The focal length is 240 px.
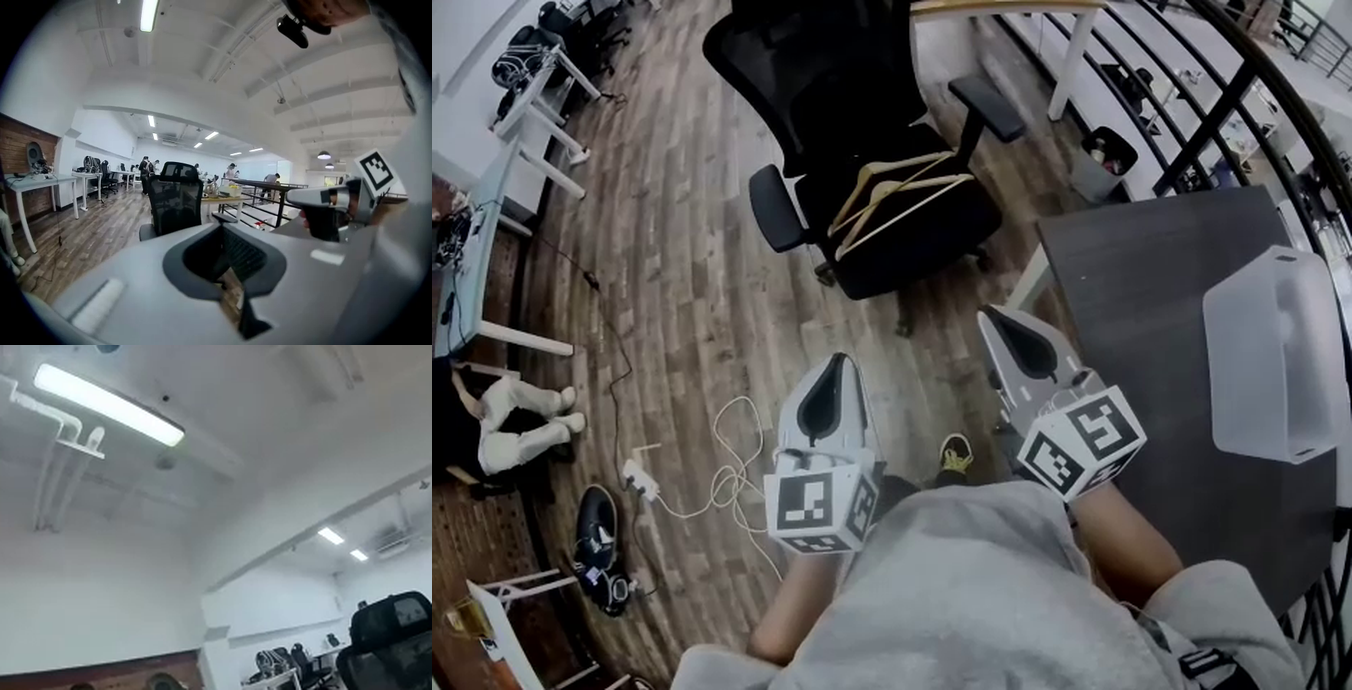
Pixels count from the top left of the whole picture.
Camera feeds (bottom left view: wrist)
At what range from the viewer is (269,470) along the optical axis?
291.1 centimetres

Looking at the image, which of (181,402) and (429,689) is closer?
(429,689)

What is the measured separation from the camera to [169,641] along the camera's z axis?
2720mm

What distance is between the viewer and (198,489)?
11.235 feet

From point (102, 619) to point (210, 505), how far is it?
195.0 centimetres

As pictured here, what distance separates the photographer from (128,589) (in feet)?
9.348

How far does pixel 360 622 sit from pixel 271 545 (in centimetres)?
187.7

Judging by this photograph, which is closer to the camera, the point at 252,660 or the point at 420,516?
the point at 252,660

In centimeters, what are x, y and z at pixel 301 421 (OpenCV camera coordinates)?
(90.9, -116.8, 277.1)

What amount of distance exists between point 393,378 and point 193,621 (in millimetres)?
3701

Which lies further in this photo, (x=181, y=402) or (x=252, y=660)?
(x=252, y=660)

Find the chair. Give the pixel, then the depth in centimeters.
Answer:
(421, 670), 49.1 centimeters

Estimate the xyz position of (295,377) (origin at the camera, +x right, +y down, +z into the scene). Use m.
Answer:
(0.686, -1.492, 2.408)

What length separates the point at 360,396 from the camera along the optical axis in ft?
7.558

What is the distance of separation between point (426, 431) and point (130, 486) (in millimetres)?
3159

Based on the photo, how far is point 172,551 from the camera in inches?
140.22

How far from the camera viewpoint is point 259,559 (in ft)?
8.905

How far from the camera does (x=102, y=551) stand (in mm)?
2932
